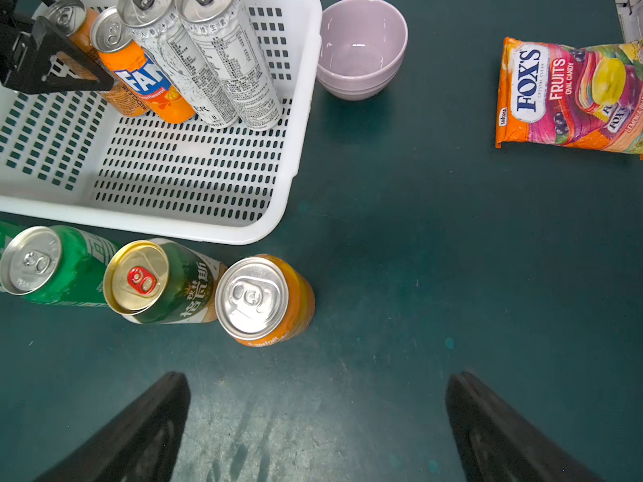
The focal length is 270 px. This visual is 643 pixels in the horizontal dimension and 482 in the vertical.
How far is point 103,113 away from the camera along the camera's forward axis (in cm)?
37.7

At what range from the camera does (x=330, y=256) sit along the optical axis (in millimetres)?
320

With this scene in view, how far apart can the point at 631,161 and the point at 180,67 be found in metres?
0.514

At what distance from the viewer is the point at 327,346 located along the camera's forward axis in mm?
295

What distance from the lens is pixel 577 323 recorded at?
286 mm

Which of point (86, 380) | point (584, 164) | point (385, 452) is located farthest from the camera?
point (584, 164)

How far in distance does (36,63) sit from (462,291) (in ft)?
1.570

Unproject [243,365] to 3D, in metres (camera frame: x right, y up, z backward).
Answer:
(-0.085, -0.127, -0.296)

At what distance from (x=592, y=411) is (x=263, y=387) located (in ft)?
1.035

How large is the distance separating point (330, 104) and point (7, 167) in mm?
388

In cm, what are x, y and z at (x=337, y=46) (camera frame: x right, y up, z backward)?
(2.1, 24.5, -36.3)

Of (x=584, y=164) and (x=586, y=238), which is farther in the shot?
(x=584, y=164)

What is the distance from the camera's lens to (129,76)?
287 mm

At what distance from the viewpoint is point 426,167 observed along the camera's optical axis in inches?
13.43

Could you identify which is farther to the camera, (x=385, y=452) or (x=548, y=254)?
(x=548, y=254)

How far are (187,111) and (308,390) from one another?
0.362 meters

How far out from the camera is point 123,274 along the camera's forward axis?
0.687 feet

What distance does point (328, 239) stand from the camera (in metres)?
0.326

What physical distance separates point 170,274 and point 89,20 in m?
0.287

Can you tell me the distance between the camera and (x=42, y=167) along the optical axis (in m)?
0.318

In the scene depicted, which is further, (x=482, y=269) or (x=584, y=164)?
(x=584, y=164)

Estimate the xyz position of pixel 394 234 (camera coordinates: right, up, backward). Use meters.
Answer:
(0.085, 0.007, -0.322)

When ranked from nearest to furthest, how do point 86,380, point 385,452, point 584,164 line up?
point 385,452 → point 86,380 → point 584,164
